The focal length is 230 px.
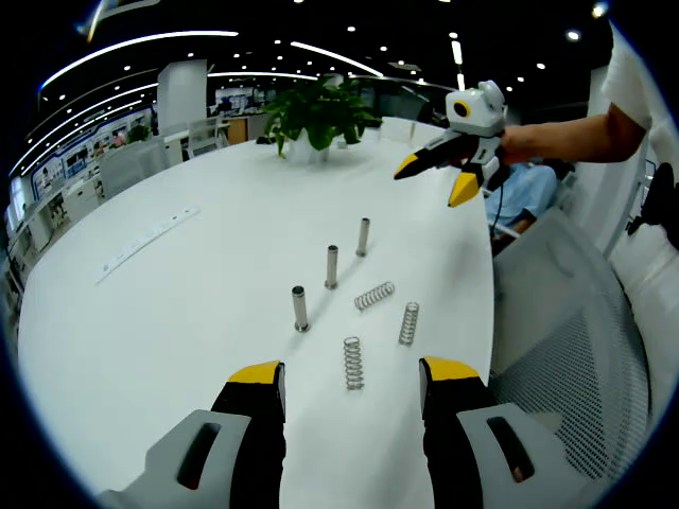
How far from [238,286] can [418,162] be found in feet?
1.001

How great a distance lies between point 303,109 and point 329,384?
2.201ft

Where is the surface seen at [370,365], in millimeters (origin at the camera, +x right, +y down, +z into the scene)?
(22, 106, 203)

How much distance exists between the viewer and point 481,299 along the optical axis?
280 millimetres

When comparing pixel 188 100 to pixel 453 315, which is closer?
pixel 453 315

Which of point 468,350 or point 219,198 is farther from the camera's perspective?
point 219,198

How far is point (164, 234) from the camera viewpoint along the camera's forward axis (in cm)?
33.5

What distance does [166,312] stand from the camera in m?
0.212

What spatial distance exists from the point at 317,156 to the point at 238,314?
612 millimetres

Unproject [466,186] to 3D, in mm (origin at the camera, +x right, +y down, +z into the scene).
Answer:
(128, -78, 212)

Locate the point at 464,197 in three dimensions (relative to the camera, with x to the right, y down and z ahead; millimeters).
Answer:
(128, -66, 219)

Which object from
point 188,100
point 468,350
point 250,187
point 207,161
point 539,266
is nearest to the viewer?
point 468,350

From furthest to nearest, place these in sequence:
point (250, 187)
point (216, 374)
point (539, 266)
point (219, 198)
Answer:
point (250, 187)
point (219, 198)
point (539, 266)
point (216, 374)

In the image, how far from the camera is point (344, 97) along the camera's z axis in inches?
21.45

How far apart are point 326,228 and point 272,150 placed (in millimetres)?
694

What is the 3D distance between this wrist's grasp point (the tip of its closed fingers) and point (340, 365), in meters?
0.098

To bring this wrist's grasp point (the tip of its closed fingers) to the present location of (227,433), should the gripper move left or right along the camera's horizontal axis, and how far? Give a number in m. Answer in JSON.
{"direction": "left", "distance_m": 0.042}

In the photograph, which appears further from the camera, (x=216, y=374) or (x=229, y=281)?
(x=229, y=281)

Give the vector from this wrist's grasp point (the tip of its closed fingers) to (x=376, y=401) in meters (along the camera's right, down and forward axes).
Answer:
(0.022, 0.072, 0.058)

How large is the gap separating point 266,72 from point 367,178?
264.41 inches

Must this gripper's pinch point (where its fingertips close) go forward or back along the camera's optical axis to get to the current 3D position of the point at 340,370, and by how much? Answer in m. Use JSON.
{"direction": "forward", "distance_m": 0.080}

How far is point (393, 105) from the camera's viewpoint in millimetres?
4643

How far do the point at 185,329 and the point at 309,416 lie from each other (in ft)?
0.563

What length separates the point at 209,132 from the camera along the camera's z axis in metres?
2.222

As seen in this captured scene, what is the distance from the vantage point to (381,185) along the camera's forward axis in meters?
0.583

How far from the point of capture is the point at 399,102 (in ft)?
14.959

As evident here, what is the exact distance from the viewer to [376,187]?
0.564m
